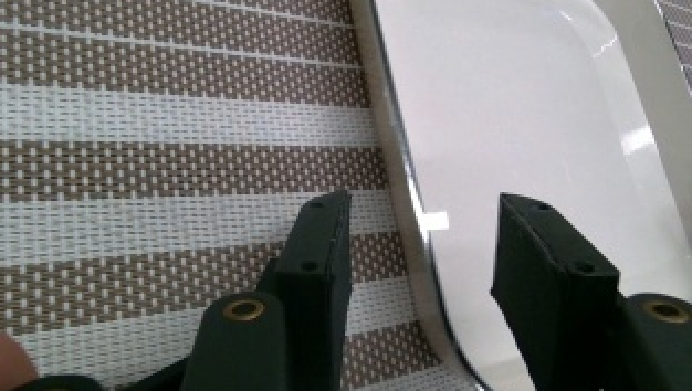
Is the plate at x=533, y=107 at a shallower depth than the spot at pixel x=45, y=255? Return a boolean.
False
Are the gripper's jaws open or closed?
Open, with a gap between them
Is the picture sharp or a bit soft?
A bit soft and grainy
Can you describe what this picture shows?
Two dark gripper jaws reach in from the bottom of the view, on either side of the rim of a shiny white dish or tray. The dish rests on a woven surface with brown and white stripes. A bit of what looks like skin shows at the lower left edge.
